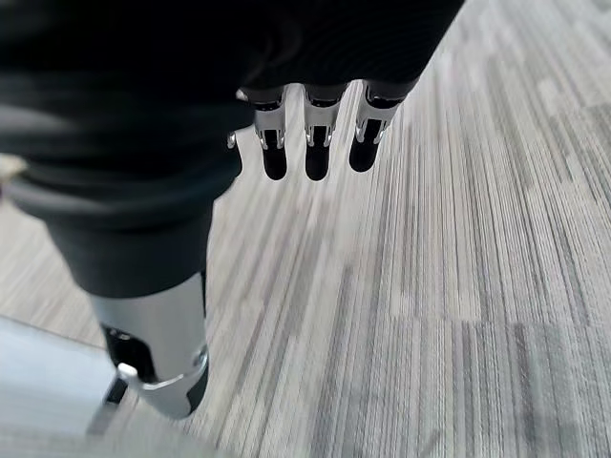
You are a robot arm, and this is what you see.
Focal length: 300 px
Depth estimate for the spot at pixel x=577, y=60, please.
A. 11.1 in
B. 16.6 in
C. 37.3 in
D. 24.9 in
D

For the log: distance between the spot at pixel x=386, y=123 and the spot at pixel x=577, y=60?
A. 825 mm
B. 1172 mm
A

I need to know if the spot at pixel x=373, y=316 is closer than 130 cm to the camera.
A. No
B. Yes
B

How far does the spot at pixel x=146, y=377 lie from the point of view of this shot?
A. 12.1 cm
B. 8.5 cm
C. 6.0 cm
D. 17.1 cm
B

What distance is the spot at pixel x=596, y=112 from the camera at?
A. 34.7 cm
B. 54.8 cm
B

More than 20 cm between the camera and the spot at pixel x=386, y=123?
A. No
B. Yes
A

